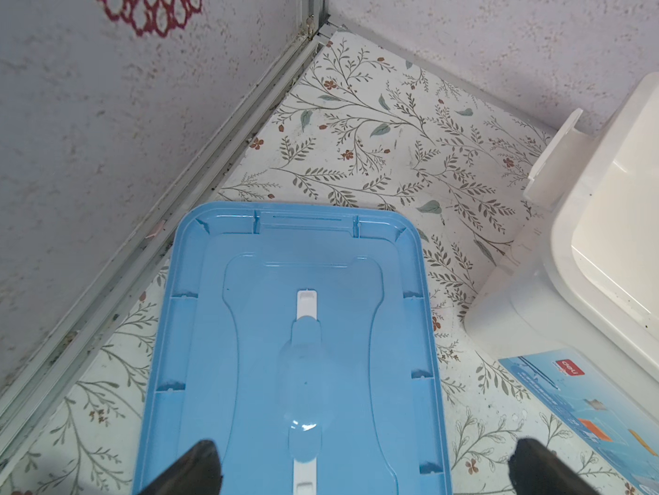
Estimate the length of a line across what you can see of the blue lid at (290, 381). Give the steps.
Physical size ≈ 25.1 cm
Edges: (148, 381), (439, 381)
Size in the image = 439 − 148 = 291 px
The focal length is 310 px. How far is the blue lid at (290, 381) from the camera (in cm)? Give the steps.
Distance = focal length × physical size ÷ size in the image = 310 × 25.1 ÷ 291 = 26.7 cm
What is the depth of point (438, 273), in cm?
35.2
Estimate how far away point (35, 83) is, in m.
0.22
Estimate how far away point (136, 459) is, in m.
0.23
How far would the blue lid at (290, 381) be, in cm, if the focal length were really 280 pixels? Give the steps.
Distance = focal length × physical size ÷ size in the image = 280 × 25.1 ÷ 291 = 24.2 cm
